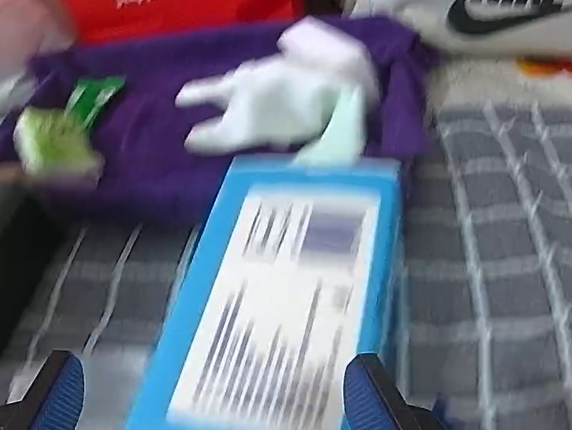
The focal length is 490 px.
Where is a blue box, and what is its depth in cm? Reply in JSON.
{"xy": [283, 314], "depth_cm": 18.8}
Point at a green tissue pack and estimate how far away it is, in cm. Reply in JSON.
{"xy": [54, 143], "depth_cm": 34.4}
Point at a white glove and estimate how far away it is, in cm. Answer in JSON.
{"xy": [259, 100], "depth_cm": 30.6}
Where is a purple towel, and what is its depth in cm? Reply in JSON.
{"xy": [157, 164], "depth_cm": 35.8}
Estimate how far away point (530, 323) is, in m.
0.202
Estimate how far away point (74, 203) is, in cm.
32.1
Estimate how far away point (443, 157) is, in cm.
29.4
